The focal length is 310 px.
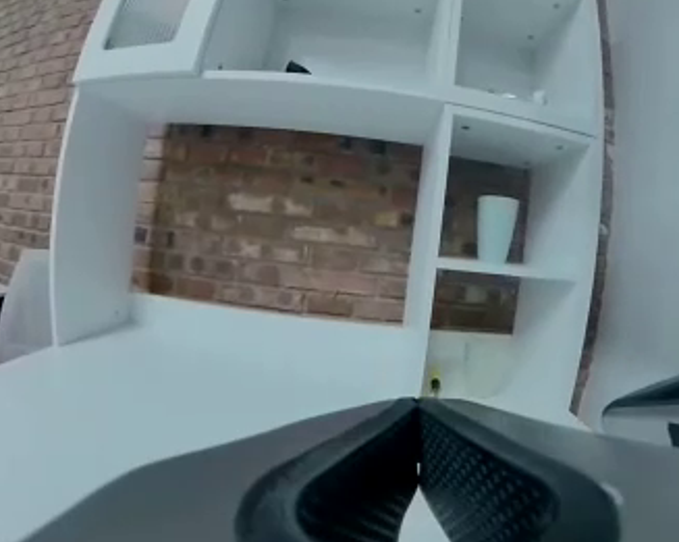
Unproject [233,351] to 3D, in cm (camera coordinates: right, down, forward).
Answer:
(-23.9, 17.9, 70.6)

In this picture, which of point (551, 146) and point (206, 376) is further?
point (206, 376)

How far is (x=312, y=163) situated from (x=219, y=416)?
0.587 m

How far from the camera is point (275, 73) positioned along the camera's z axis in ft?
1.482

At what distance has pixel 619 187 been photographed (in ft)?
2.161

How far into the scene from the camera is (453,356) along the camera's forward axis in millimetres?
665

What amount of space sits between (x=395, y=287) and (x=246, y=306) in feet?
1.268

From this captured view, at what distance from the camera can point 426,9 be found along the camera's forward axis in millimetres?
564

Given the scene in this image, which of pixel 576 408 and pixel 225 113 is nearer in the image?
pixel 225 113

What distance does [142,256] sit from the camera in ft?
2.787

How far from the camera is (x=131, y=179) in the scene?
0.725 metres

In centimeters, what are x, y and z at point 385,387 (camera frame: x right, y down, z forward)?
(7.8, 21.7, 56.3)

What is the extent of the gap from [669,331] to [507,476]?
838 mm

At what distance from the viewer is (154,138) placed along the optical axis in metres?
0.812

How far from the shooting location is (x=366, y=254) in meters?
0.778

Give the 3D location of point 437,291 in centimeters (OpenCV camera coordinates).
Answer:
(24.5, 5.5, 77.0)

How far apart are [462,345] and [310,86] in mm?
609

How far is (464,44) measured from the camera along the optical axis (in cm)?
62.0

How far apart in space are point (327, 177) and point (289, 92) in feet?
0.951

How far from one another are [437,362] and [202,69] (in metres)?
0.717
